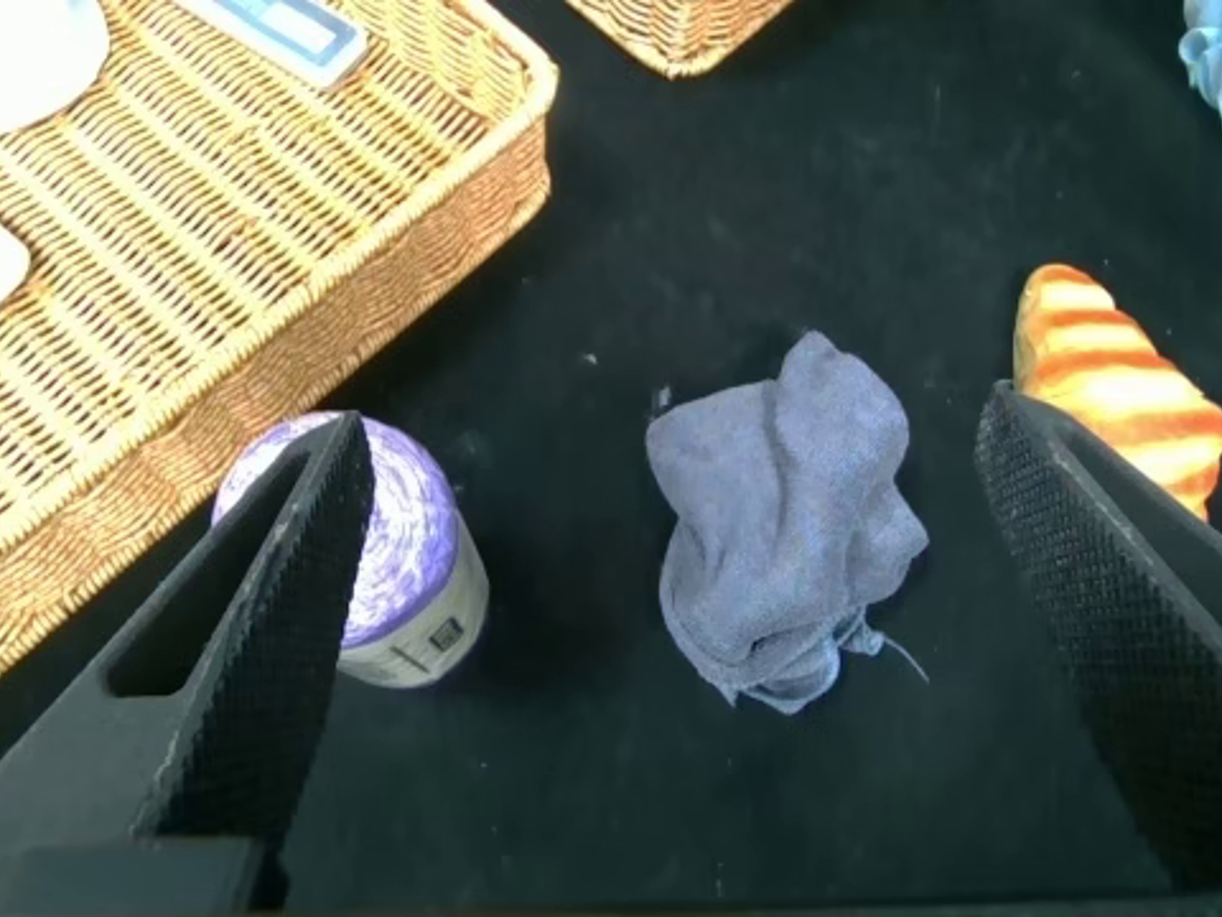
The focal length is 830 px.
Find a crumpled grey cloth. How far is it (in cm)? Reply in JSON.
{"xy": [790, 548], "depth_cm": 26.8}
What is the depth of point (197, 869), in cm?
6.1
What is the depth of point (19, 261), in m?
0.34
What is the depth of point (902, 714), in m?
0.31
